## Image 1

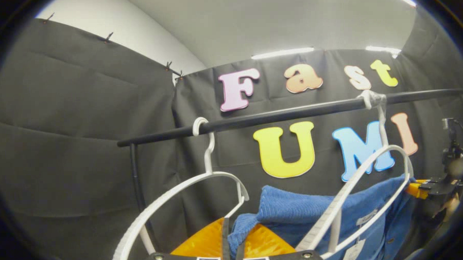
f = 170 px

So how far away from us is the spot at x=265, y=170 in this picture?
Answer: Around 78.7 centimetres.
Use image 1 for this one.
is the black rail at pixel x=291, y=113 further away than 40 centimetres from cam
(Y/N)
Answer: N.
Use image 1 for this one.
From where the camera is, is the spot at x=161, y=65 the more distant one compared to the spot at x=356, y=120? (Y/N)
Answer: Y.
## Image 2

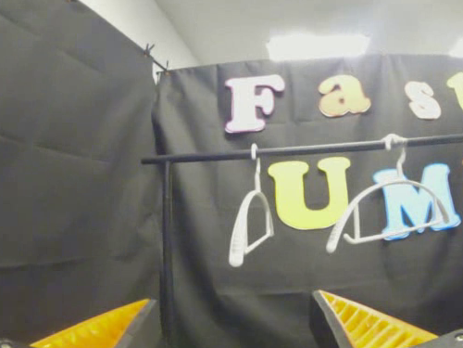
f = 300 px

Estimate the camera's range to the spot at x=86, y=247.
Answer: Around 85.0 centimetres.
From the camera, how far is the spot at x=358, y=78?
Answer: Around 136.4 centimetres.
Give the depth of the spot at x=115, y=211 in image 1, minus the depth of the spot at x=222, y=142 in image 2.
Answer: -83.0 centimetres.
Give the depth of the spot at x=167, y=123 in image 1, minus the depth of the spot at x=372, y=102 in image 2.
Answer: -24.7 centimetres.
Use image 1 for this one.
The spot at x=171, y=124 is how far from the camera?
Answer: Around 108.5 centimetres.
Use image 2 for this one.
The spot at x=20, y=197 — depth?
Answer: Around 65.7 centimetres.
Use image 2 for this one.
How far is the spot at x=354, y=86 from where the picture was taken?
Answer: Around 135.1 centimetres.
